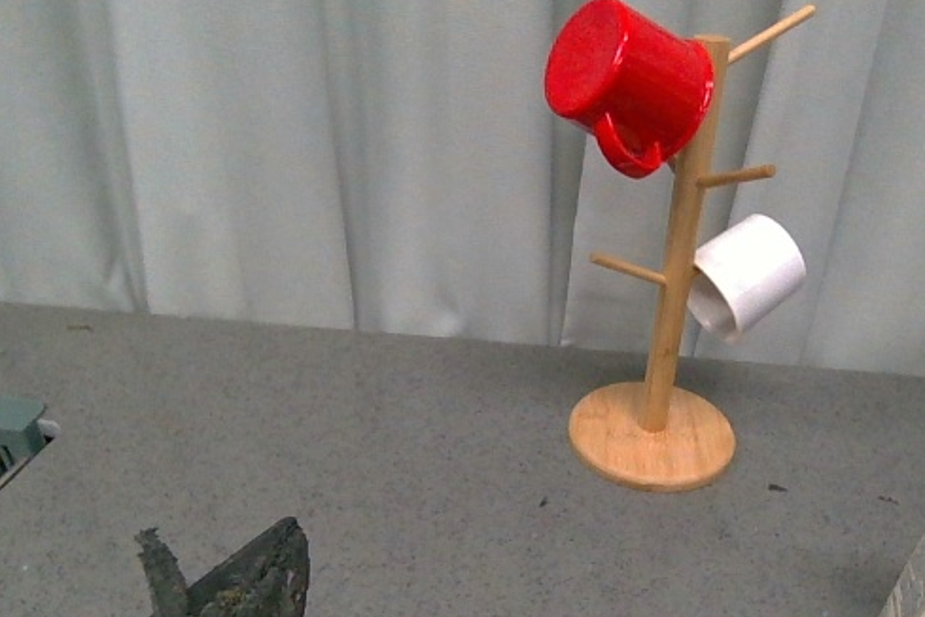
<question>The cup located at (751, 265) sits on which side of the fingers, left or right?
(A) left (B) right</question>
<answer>(B) right</answer>
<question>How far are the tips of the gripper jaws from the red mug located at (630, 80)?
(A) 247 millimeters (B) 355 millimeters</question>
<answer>(B) 355 millimeters</answer>
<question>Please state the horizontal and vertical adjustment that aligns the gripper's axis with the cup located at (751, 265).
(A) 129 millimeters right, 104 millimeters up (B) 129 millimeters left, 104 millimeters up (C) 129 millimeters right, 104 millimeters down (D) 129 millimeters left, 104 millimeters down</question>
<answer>(C) 129 millimeters right, 104 millimeters down</answer>
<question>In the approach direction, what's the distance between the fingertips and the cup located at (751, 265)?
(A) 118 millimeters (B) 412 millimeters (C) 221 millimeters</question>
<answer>(B) 412 millimeters</answer>
